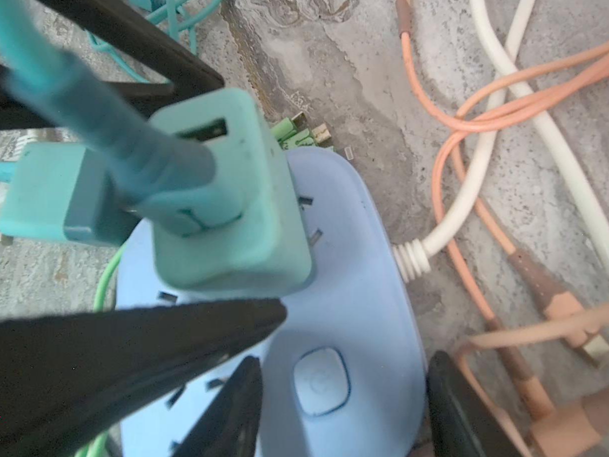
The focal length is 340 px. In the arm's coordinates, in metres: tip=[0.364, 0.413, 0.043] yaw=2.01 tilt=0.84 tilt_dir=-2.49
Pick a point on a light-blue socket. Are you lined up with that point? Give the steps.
Light-blue socket: at (355, 304)
Where the gripper would land if it went straight down: (340, 372)
Gap right in the image: about 0.005 m
Gap up in the image: about 0.017 m
Image right, in the arm's axes = (cos(yaw), sin(yaw)) = (cos(2.01), sin(2.01)) = (-0.425, 0.905)
Image up, in the arm's axes = (-sin(yaw), cos(yaw)) = (-0.905, -0.425)
Move = gap right * image right + gap up * image up = 0.005 * (-0.425, 0.905) + 0.017 * (-0.905, -0.425) = (-0.018, -0.003) m
Target = tip + move = (0.364, 0.413) + (-0.018, -0.003) = (0.346, 0.410) m
Length of the move = sqrt((-0.018)^2 + (-0.003)^2) = 0.018 m
Lined up (within 0.02 m)? 0.018 < 0.02, so yes
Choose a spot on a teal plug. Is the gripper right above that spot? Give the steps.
Teal plug: at (245, 221)
Where the gripper would land if it went straight down: (340, 372)
Gap right in the image: about -0.007 m
Gap up in the image: about 0.030 m
Image right, in the arm's axes = (cos(yaw), sin(yaw)) = (cos(2.01), sin(2.01)) = (-0.425, 0.905)
Image up, in the arm's axes = (-sin(yaw), cos(yaw)) = (-0.905, -0.425)
Move = gap right * image right + gap up * image up = -0.007 * (-0.425, 0.905) + 0.030 * (-0.905, -0.425) = (-0.024, -0.019) m
Target = tip + move = (0.364, 0.413) + (-0.024, -0.019) = (0.340, 0.394) m
Length of the move = sqrt((-0.024)^2 + (-0.019)^2) = 0.031 m
Lined up (within 0.02 m)? 0.031 >= 0.02, so no
